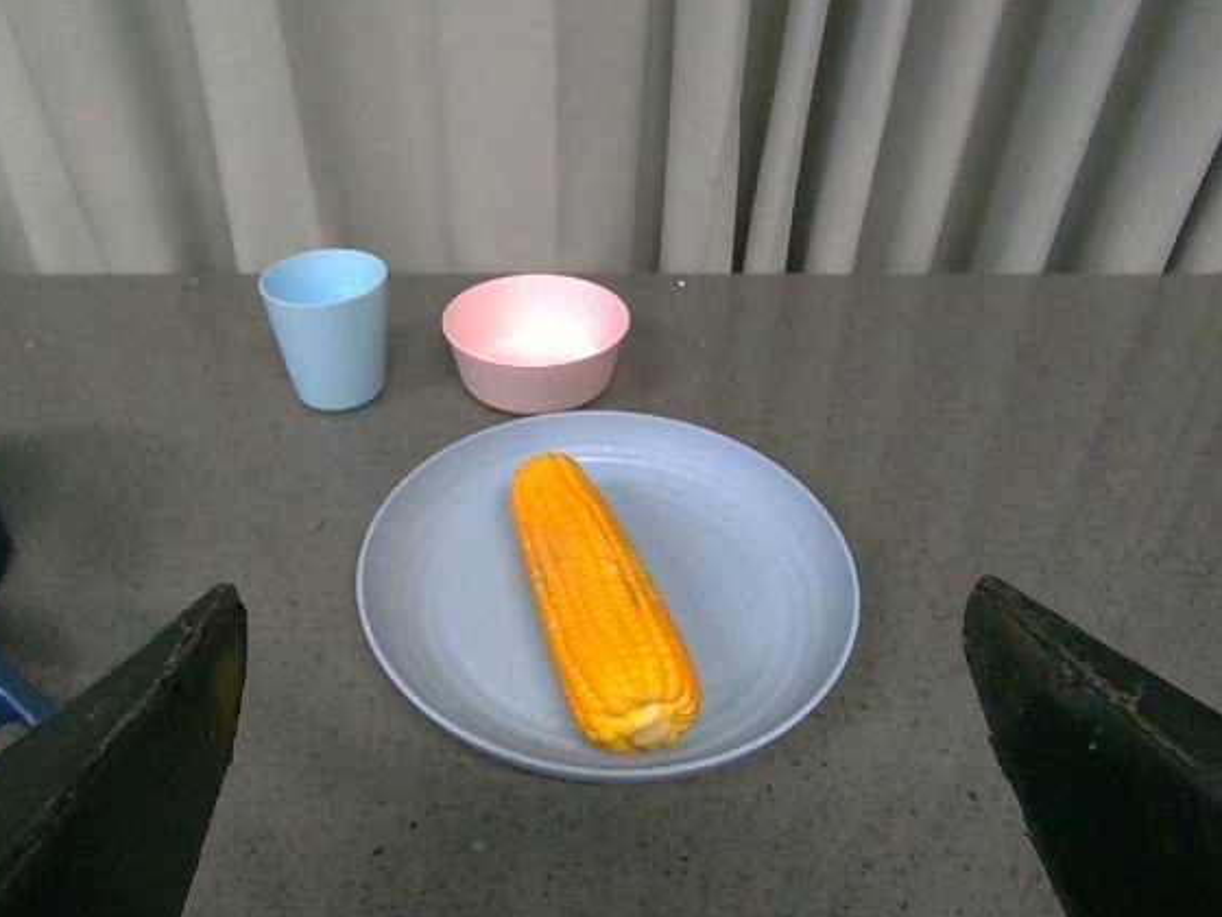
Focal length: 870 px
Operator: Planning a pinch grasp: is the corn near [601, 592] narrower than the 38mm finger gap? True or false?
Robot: false
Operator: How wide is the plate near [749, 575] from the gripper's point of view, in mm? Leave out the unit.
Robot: 221
